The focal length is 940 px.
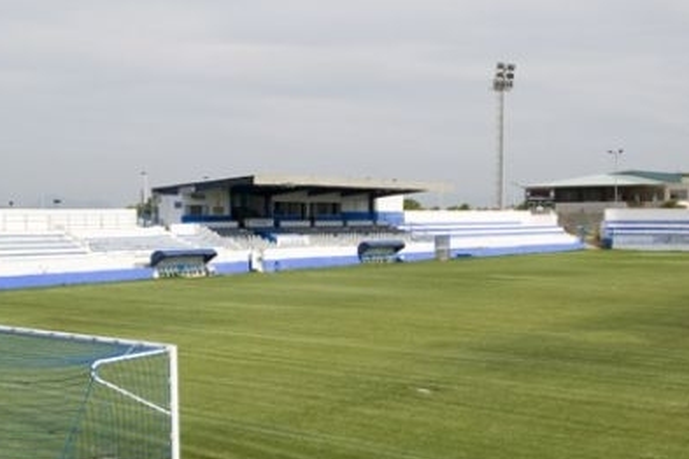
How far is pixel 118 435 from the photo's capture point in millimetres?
12306

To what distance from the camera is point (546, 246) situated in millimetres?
71619

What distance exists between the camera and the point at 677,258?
5893 cm

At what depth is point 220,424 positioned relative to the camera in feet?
43.7

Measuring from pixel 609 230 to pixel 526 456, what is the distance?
67.9m

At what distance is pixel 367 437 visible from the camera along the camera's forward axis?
12790 mm

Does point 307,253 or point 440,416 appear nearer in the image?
point 440,416

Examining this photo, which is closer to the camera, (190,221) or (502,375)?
(502,375)

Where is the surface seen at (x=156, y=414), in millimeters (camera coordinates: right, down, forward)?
(-2631, 2593, 12966)

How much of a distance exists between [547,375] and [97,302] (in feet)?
59.8

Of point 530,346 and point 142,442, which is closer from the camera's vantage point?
point 142,442

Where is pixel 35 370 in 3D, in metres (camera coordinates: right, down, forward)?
(-5.19, 2.37, 15.50)

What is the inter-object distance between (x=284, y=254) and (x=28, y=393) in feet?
116

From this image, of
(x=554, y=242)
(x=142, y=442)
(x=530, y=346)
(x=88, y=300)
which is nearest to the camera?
(x=142, y=442)

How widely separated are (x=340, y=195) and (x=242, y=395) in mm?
48907

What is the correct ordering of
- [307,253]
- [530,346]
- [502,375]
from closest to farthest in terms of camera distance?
1. [502,375]
2. [530,346]
3. [307,253]

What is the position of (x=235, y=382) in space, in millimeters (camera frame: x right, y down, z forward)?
(-1930, 2722, 16493)

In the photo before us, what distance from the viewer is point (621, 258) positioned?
60.0 m

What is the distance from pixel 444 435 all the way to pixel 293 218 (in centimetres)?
4945

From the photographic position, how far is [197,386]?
636 inches

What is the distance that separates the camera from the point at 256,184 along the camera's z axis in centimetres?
5220

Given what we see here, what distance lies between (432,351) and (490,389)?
434 centimetres

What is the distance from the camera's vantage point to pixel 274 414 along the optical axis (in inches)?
553
